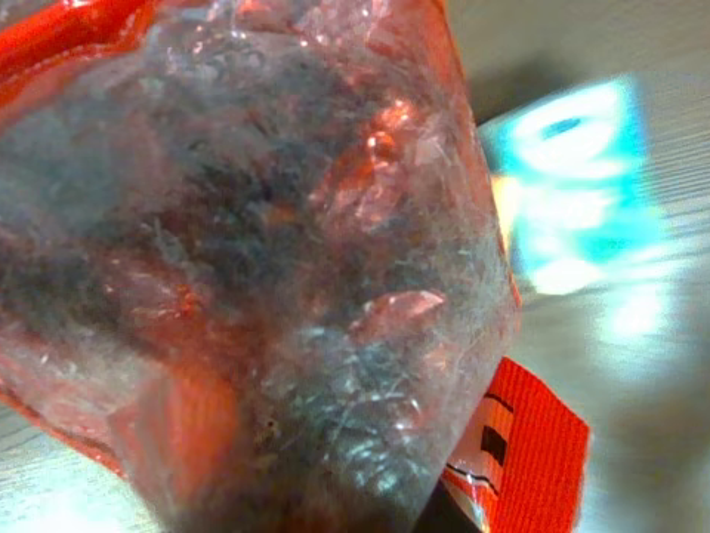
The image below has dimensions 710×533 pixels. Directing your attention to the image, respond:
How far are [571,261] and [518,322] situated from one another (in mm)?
47

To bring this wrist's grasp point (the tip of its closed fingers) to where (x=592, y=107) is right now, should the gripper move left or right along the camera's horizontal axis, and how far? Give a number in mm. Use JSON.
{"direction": "right", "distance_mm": 103}

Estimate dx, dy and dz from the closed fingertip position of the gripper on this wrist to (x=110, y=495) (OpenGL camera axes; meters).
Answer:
(-0.121, -0.085, -0.147)

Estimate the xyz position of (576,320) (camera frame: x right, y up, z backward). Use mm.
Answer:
(112, -27, -251)

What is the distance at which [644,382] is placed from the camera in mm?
263

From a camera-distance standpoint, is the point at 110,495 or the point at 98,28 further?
the point at 110,495

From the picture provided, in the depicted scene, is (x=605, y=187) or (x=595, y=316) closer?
(x=605, y=187)

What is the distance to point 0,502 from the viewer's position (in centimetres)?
23.5

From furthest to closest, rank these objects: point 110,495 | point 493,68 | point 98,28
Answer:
1. point 110,495
2. point 493,68
3. point 98,28

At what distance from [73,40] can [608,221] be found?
23.8 centimetres

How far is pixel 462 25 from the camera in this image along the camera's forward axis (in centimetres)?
21.3

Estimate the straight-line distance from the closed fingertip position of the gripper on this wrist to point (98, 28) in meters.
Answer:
0.19

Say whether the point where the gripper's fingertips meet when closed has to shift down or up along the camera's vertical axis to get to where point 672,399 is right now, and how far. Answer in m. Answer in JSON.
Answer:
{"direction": "down", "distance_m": 0.037}

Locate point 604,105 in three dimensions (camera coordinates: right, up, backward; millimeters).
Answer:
(101, 65, -200)

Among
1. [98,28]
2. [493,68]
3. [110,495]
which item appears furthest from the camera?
[110,495]

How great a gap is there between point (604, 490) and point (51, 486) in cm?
30.0

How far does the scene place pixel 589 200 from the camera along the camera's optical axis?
20.6 centimetres

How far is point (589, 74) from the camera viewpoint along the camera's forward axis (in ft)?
0.74

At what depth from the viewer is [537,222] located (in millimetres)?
208

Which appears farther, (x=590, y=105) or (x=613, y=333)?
(x=613, y=333)

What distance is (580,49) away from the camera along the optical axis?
0.22m

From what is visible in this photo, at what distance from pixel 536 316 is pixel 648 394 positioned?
0.08 metres

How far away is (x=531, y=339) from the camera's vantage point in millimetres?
250

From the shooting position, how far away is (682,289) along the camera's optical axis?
254 mm

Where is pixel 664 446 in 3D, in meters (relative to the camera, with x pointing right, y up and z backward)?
(0.171, -0.100, -0.274)

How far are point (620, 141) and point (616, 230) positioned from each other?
0.121 ft

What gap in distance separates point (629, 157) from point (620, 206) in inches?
0.80
